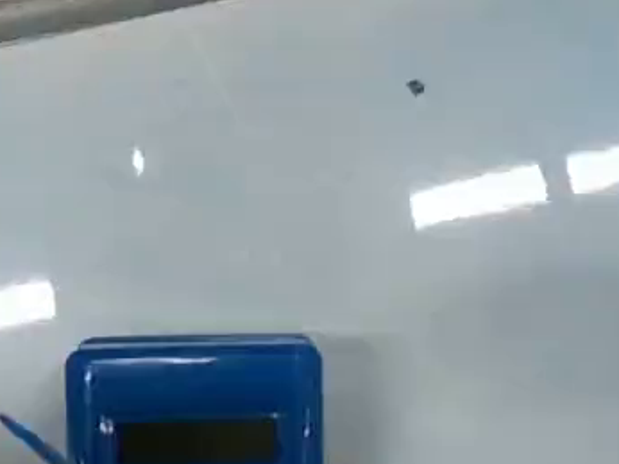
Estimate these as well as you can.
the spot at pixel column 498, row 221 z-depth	6.7in
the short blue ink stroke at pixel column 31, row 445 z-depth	6.5in
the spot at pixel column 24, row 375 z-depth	6.7in
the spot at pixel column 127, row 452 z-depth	5.0in
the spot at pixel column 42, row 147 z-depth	6.9in
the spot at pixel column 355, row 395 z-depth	6.6in
